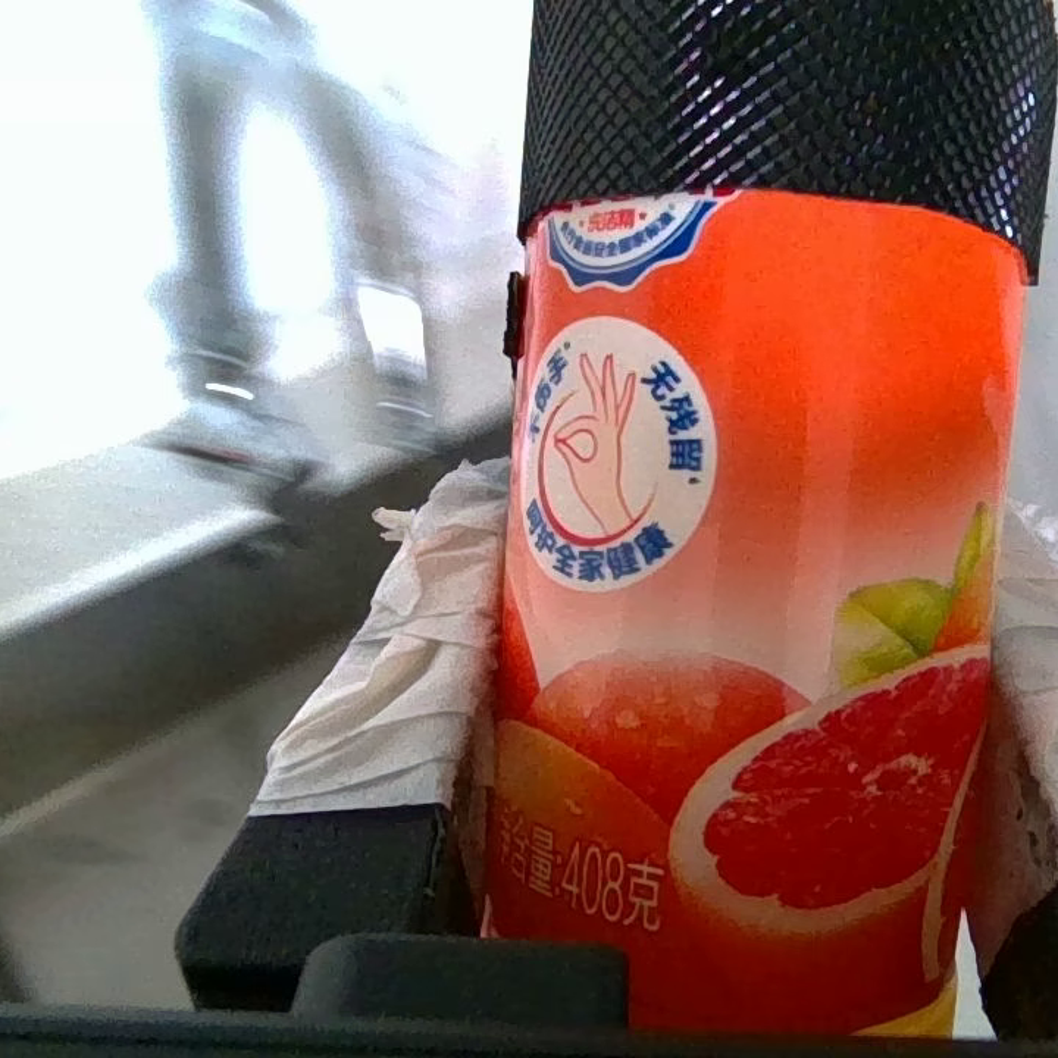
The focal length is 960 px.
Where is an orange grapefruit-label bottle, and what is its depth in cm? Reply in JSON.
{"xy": [763, 409], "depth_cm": 8.8}
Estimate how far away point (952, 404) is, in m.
0.092
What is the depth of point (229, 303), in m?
0.527
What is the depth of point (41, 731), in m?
0.604
